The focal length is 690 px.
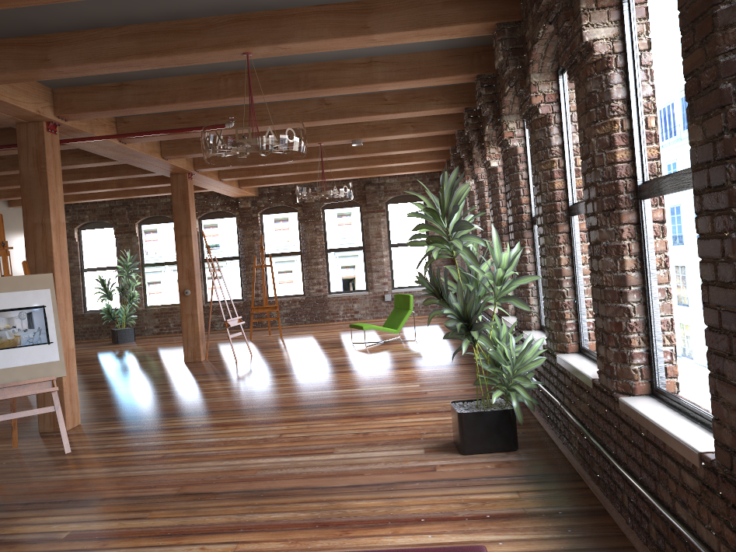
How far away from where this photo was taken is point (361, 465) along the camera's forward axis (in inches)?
196

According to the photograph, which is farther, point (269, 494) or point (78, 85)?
point (78, 85)

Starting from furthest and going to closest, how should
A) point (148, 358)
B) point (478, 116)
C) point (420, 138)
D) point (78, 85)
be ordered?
point (148, 358)
point (420, 138)
point (478, 116)
point (78, 85)

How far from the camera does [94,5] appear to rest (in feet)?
15.5

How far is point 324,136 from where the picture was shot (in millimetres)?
9504

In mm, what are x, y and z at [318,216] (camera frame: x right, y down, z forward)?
(-1148, -1372, 15829)

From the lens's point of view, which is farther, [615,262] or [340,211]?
[340,211]

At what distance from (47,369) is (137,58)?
9.24 ft

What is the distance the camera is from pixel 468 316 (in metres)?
4.96

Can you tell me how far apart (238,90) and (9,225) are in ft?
32.9

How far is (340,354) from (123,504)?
6.33m

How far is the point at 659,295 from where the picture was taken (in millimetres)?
3278

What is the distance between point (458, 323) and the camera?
4.90 m

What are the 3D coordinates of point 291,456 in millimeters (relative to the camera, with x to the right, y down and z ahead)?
(-586, 1387, 5334)

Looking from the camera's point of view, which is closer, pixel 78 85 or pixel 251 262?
pixel 78 85

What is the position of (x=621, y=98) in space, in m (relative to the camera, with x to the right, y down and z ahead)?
(1.26, -0.88, 3.42)

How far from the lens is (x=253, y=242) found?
629 inches

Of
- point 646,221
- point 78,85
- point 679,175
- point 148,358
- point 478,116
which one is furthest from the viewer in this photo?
point 148,358

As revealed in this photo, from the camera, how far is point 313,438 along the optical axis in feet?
19.2

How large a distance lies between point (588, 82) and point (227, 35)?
111 inches

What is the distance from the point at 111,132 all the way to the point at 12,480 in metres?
4.28

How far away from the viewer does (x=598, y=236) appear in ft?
11.8

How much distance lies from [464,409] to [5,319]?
398cm
